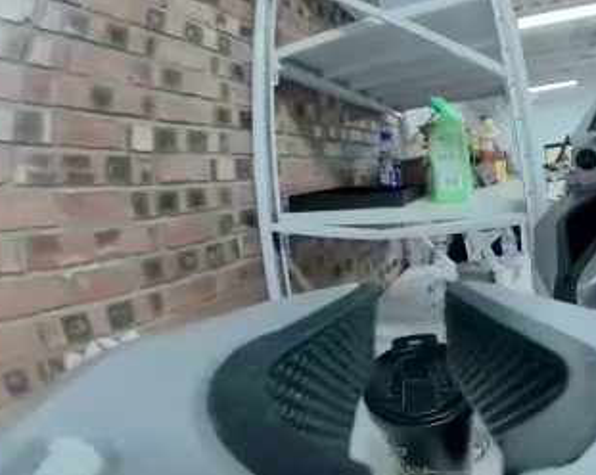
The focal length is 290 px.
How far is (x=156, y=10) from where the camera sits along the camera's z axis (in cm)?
48.5

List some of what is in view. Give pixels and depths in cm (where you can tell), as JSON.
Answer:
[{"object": "black lid", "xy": [411, 374], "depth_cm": 21.4}, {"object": "cup", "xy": [422, 447]}]

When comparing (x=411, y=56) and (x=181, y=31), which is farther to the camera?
(x=411, y=56)

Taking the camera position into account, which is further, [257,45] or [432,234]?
[257,45]

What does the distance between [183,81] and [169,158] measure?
16.2cm

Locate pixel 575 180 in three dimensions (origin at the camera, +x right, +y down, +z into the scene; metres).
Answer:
(0.203, -0.029, 0.149)

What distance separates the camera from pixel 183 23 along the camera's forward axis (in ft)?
1.755

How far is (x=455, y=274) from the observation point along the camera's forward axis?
1019 mm

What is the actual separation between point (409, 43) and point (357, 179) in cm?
60.8

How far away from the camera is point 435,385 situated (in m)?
0.195

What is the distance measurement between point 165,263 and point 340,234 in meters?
0.340

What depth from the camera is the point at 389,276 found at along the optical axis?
130.1cm

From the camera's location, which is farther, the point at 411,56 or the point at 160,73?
the point at 411,56

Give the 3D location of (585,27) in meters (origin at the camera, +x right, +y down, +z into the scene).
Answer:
(3.214, -2.285, 1.617)

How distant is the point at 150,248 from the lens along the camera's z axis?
1.866ft

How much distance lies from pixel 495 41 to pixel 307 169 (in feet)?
2.122

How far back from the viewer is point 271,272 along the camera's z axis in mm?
726

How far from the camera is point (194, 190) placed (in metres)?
0.627
